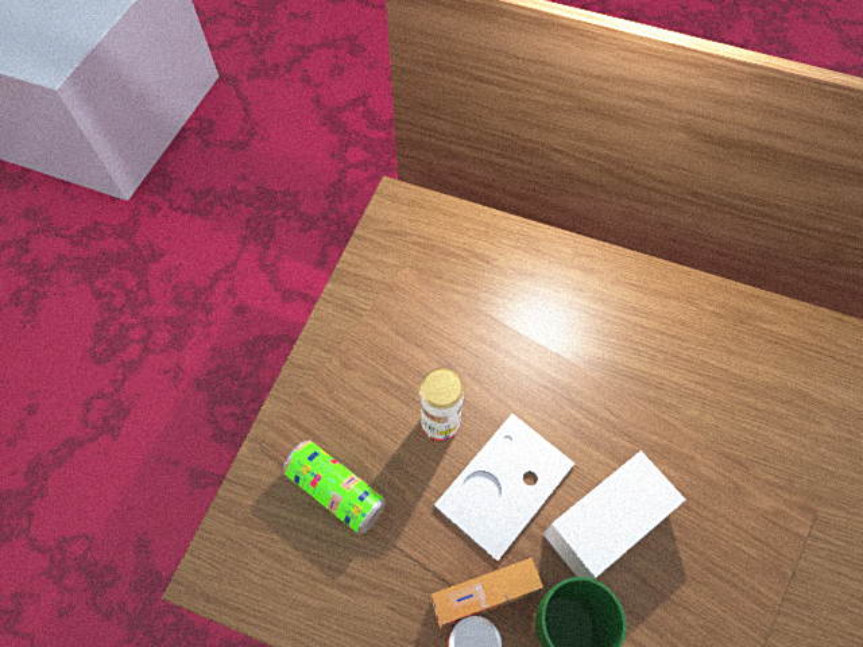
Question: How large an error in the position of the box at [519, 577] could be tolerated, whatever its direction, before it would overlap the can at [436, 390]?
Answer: about 18.3 cm

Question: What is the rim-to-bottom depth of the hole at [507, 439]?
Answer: about 0.5 cm

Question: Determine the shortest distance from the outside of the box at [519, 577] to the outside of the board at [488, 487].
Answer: about 1.4 cm

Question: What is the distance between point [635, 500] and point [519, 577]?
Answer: about 16.8 cm

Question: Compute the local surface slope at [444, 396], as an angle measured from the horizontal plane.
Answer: about 2°

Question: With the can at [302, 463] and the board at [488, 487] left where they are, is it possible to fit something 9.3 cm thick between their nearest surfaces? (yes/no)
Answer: no

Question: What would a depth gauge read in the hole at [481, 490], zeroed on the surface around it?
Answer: about 0.8 cm

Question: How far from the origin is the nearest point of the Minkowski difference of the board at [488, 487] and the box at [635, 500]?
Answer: about 2.3 cm

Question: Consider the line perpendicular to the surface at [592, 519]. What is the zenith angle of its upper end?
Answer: about 0°

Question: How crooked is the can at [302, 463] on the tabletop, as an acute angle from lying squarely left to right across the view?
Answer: about 37°

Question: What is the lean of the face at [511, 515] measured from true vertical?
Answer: about 90°

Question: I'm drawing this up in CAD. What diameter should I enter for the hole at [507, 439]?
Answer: about 1.4 cm

